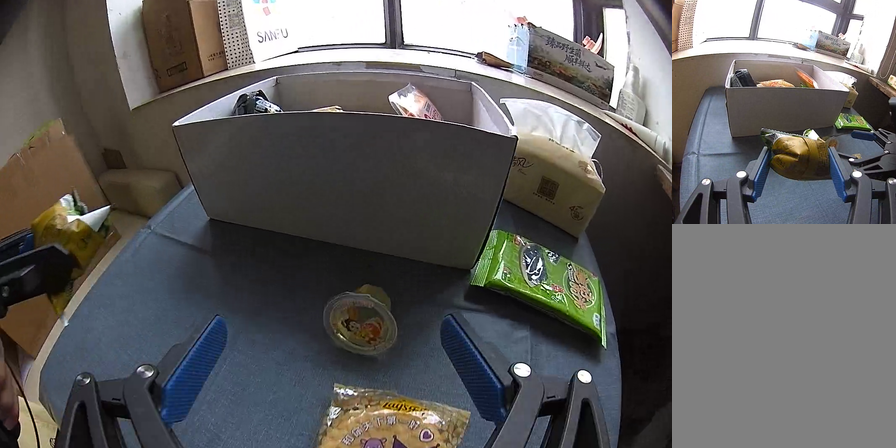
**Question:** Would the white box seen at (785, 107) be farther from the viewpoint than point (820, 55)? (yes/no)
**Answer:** no

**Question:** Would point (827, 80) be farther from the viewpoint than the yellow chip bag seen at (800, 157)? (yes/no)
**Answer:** yes

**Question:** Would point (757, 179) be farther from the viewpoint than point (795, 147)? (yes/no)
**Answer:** no

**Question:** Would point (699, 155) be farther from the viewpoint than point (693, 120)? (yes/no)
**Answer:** no

